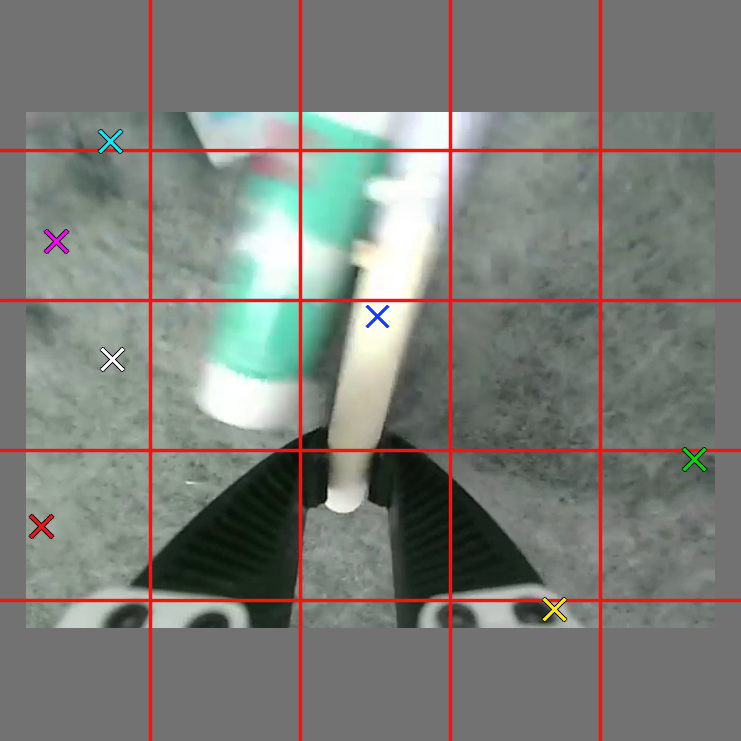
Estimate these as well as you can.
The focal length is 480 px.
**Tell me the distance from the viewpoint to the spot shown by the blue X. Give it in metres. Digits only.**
0.099

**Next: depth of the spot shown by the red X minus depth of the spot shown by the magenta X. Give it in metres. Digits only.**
0.032

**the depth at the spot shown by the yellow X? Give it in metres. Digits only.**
0.074

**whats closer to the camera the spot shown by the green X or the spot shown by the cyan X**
spot shown by the cyan X

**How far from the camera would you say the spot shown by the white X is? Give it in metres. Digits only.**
0.122

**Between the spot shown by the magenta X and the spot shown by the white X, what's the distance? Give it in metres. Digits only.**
0.030

